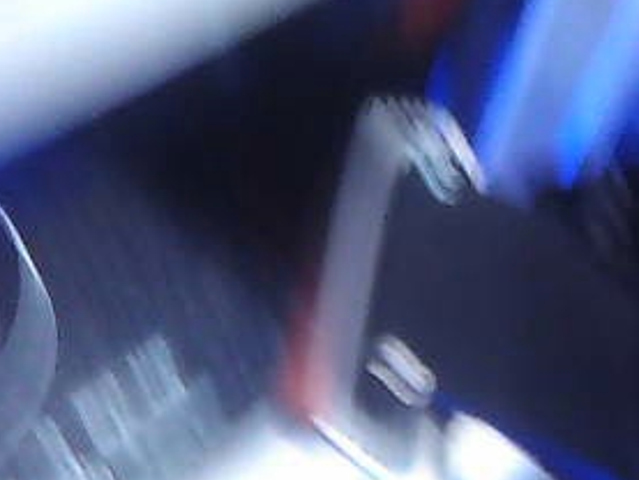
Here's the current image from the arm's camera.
Can you see whether the surface at 460,151 or the surface at 19,28 is farther from the camera? Answer in JSON.
Answer: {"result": "surface at 460,151"}
Can you see whether the surface at 628,391 or the surface at 88,165 is farther from the camera? Answer in JSON.
Answer: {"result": "surface at 88,165"}
Can you see whether the surface at 199,268 or the surface at 407,38 is farther from the camera? Answer in JSON.
Answer: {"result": "surface at 199,268"}
Measure how far the surface at 630,15 and the surface at 88,165 are from each other. Measure in centimetres. Answer in JSON.
Answer: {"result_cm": 23.2}
